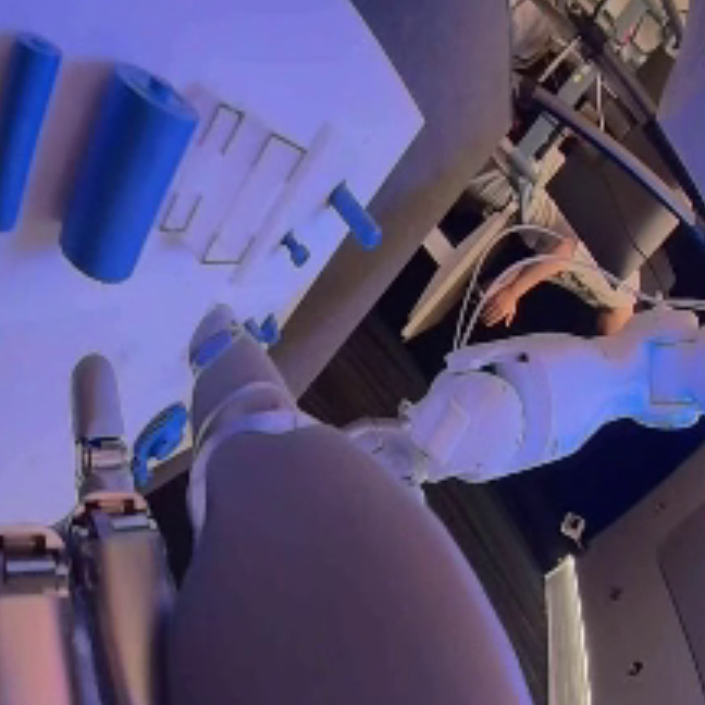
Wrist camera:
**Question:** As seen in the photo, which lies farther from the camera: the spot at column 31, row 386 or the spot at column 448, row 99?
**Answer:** spot at column 448, row 99

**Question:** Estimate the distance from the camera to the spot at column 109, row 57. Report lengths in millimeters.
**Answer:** 126

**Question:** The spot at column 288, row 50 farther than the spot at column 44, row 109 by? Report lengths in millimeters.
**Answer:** 103

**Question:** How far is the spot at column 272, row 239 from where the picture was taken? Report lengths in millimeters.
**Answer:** 309

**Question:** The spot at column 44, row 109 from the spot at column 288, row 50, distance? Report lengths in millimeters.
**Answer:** 131

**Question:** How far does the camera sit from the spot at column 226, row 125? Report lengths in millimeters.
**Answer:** 182

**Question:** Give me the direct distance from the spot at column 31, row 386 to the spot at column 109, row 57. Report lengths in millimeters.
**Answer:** 143

